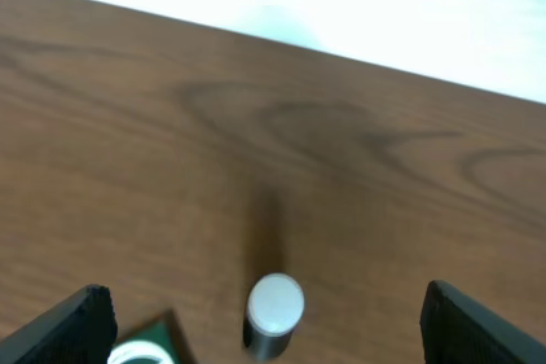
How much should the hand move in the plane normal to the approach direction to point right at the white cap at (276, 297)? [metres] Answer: right by 0.010 m and down by 0.098 m
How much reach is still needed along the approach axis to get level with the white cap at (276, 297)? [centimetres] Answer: 10.1 cm
